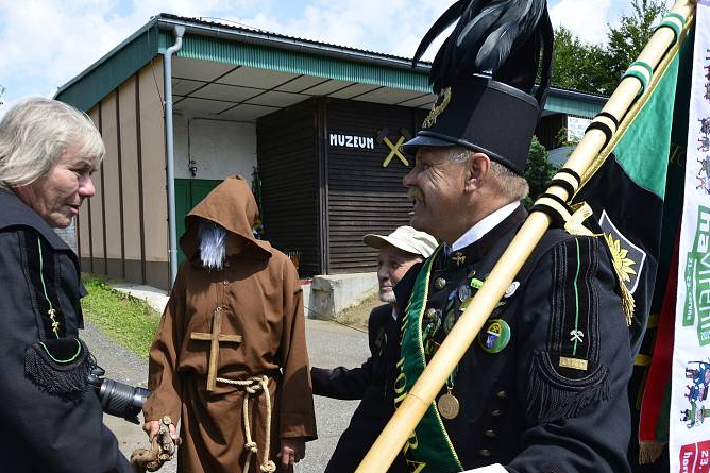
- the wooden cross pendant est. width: 0.17 m
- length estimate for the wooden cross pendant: 0.27 m
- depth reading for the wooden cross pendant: 2.63 m
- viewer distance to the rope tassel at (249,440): 2.63 m
